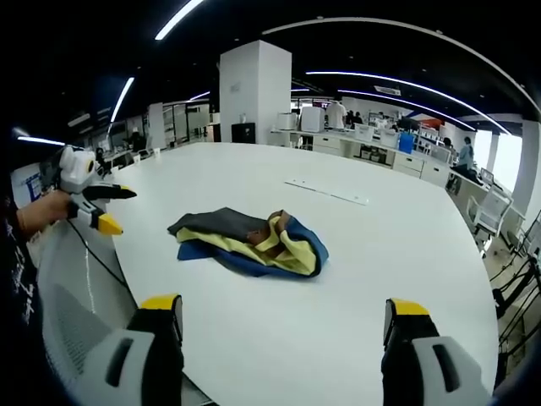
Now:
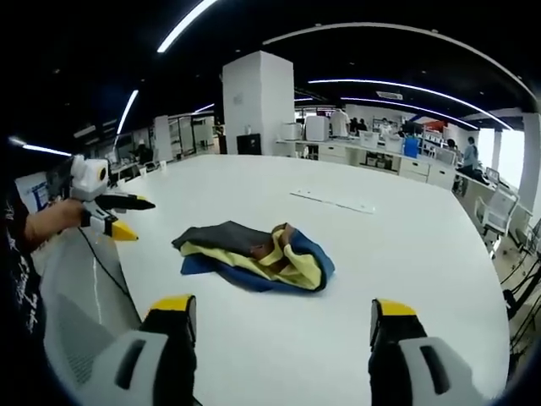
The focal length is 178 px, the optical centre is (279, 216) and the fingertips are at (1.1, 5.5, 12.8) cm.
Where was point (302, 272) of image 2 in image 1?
[297, 258]
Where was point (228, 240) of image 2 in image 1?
[225, 226]
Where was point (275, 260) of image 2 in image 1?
[271, 246]
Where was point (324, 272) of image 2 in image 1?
[318, 258]
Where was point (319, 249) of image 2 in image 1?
[314, 236]
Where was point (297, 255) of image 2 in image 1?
[293, 241]
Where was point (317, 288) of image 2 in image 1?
[312, 274]
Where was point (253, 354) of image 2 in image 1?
[249, 339]
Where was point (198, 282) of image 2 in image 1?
[194, 268]
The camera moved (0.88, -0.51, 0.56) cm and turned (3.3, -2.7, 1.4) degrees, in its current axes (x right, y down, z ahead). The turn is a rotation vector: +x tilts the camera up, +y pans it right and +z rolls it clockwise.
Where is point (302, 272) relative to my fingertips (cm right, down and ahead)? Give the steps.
Same point in image 1: (297, 258)
Lens distortion: small
Without the rotation = (297, 258) rotated by (-3.3, 2.7, -1.4) degrees = (307, 269)
Parallax in x = 307 - 302 = 5 px, too small to triangulate
Depth by eye: about 25.8 cm
Right of the camera: about 3.4 cm
Down from the camera: about 8.5 cm
From the fingertips = (right, down, depth) - fingertips = (3.4, 8.5, 25.8) - (1.1, 5.5, 12.8) = (2.3, 3.0, 13.0) cm
If I closed now, would that point be between the fingertips? no
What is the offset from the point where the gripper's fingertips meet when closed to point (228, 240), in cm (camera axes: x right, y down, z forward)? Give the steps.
Same point in image 1: (225, 226)
Lens distortion: small
Without the rotation = (225, 226) rotated by (-3.3, 2.7, -1.4) degrees = (234, 237)
Parallax in x = 234 - 228 = 6 px, too small to triangulate
Depth by eye: about 33.4 cm
Right of the camera: about -9.9 cm
Down from the camera: about 4.7 cm
From the fingertips = (right, down, depth) - fingertips = (-9.9, 4.7, 33.4) - (1.1, 5.5, 12.8) = (-11.0, -0.8, 20.6) cm
If I closed now, would that point be between the fingertips? no
